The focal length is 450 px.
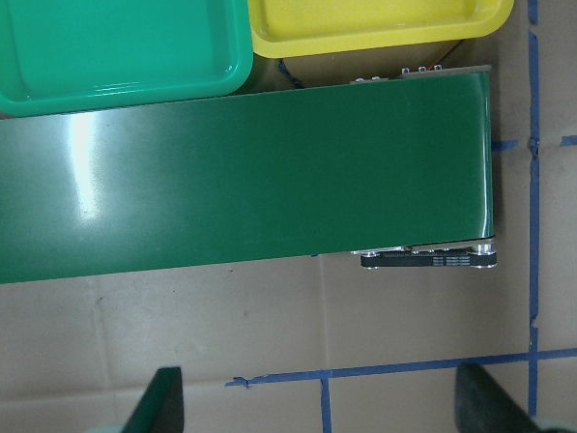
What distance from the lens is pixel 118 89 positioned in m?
0.447

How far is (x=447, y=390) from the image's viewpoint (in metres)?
0.516

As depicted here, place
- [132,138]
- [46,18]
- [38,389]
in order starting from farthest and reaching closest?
[38,389] > [46,18] > [132,138]

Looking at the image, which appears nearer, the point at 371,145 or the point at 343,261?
the point at 371,145

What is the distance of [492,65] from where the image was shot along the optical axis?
455mm

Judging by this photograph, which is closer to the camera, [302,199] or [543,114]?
[302,199]

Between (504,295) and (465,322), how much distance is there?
0.173 feet

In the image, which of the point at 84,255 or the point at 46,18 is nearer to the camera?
the point at 84,255

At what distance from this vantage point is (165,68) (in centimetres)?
45.0

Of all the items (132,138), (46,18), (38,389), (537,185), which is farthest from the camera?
(38,389)

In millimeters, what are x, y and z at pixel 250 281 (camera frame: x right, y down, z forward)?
(-41, 72, 492)

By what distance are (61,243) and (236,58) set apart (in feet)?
0.774

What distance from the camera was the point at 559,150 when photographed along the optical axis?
1.543 ft

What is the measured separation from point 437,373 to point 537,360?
4.56 inches

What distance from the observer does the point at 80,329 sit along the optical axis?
500 millimetres

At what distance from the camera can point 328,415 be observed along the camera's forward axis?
1.706 feet

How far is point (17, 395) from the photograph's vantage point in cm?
51.3

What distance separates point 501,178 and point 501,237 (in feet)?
0.211

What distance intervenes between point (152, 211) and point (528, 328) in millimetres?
427

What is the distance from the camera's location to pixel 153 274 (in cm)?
48.9

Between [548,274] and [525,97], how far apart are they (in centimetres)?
19.5

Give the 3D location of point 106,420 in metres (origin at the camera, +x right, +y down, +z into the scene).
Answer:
(-0.211, 0.237, 0.520)

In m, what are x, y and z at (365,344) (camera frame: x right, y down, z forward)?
(0.087, 0.144, 0.506)
